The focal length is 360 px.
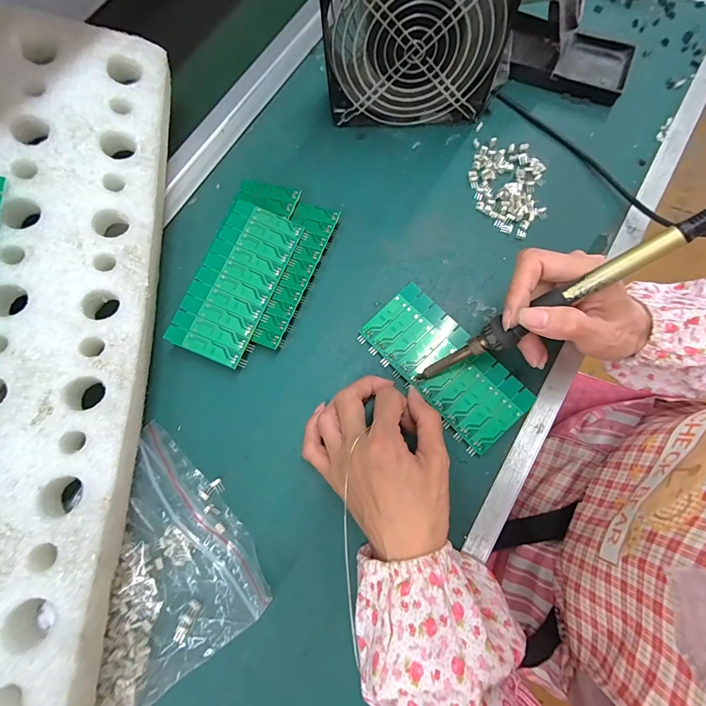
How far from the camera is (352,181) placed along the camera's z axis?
1.164ft

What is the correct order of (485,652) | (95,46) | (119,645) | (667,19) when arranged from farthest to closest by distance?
(667,19), (95,46), (119,645), (485,652)

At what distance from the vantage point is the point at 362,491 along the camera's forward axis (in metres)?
0.236

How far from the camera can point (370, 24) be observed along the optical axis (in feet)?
0.914

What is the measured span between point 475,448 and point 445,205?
225mm

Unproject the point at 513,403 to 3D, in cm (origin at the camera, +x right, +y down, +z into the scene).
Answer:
(12.6, 4.0, 28.4)

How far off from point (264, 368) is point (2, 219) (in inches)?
8.83

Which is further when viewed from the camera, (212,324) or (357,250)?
(357,250)

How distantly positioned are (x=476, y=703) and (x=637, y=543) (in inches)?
5.07

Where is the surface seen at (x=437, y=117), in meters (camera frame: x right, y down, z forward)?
(0.084, -0.234, 0.359)

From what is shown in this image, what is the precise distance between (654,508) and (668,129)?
0.366 m

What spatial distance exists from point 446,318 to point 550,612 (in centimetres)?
27.6

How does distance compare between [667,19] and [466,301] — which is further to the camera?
[667,19]

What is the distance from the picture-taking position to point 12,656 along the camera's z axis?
206 millimetres

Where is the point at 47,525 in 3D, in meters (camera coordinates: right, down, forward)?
(-0.195, 0.110, 0.231)

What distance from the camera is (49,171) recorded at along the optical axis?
28.8 cm

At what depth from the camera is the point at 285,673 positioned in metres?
0.256

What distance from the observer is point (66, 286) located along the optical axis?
27.7cm

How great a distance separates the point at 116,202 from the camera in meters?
0.299

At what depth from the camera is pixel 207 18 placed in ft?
1.653

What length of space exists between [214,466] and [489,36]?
41.1cm

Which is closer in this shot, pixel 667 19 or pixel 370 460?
pixel 370 460

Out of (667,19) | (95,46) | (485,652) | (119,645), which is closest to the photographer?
(485,652)
